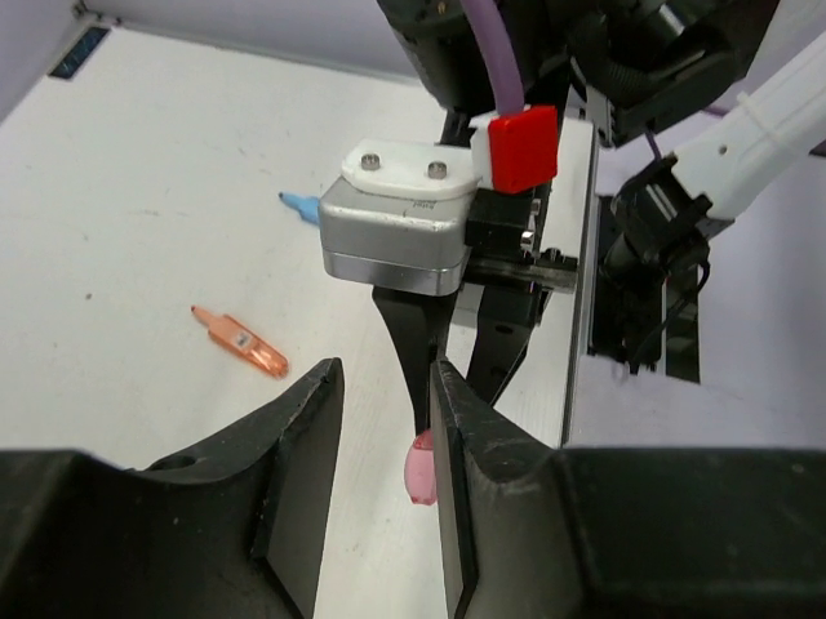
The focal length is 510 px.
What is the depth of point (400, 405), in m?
0.471
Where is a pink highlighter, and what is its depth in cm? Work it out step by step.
Position in the image: (420, 464)
Endpoints: (417, 436), (422, 504)
Span in pixels = sqrt((422 - 417)**2 + (504 - 436)**2) = 68 px
Real span ~ 2.7 cm
Depth = focal length * real span / span in pixels = 510 * 2.7 / 68 = 20.2 cm
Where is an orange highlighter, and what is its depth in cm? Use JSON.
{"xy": [227, 332], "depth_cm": 48.3}
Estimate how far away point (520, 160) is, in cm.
12.6
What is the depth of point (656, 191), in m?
0.417
